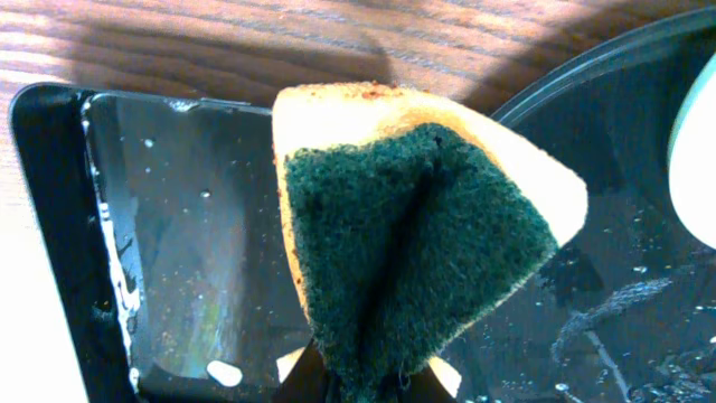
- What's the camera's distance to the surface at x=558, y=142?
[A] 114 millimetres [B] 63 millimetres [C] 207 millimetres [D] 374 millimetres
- C
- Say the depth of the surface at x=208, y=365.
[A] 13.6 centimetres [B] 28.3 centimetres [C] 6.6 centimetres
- B
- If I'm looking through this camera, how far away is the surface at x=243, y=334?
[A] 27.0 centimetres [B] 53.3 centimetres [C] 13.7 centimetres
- A
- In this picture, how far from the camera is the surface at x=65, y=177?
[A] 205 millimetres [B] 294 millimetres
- A
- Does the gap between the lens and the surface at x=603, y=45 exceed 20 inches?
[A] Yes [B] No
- B
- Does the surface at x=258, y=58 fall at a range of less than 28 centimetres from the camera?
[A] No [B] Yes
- B
